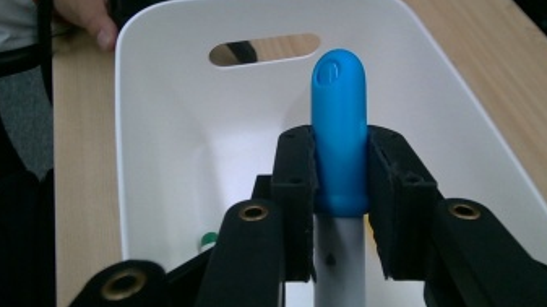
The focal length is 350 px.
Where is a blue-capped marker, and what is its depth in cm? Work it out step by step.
Location: (340, 106)
Endpoints: (314, 133), (367, 133)
Size in pixels = 367 - 314 = 53 px
Real size: about 1.5 cm
Distance from the camera = focal length * real size / size in pixels = 350 * 1.5 / 53 = 9.9 cm
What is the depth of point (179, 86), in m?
0.254
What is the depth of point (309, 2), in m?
0.230
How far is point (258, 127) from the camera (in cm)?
32.2
